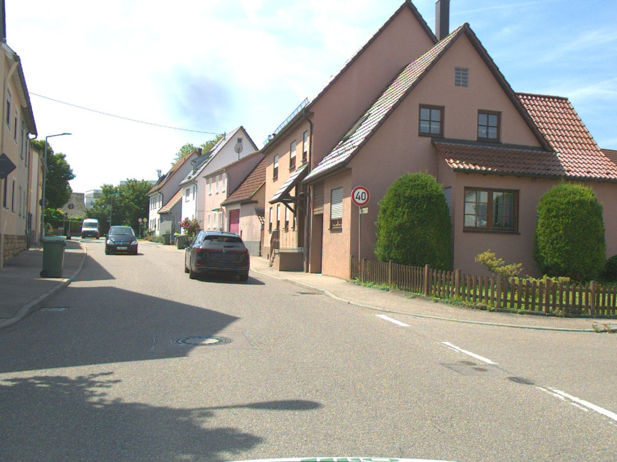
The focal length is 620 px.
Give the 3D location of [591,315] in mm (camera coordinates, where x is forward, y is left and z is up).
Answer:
(12911, -5900, -1692)

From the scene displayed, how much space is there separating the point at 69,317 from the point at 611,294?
1266 cm

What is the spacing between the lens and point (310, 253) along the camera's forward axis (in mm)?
24439

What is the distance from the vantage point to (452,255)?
18250mm

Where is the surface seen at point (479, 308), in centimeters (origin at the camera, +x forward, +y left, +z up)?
(1355, -373, -162)

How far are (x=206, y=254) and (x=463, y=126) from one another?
30.7 ft

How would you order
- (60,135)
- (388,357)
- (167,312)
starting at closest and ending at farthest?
(388,357) < (167,312) < (60,135)

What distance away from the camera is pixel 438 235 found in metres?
17.5

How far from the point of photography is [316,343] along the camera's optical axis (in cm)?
867

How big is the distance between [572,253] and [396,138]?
6.25 m

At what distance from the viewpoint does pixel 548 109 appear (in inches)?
911

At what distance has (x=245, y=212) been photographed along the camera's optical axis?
42.0 metres

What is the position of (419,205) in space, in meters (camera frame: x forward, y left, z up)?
(17.46, -3.13, 0.68)

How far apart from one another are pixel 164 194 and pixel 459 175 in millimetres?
59133

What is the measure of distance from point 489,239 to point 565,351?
10.4 meters

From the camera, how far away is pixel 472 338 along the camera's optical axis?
9945 mm

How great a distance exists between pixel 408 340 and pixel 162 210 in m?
65.4

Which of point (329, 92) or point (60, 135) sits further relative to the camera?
point (60, 135)

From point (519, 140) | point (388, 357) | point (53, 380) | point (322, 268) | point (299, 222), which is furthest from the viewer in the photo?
point (299, 222)

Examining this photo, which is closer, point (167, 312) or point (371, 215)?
point (167, 312)

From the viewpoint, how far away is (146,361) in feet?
23.7

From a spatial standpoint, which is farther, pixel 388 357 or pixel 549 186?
pixel 549 186

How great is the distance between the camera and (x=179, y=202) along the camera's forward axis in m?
67.3
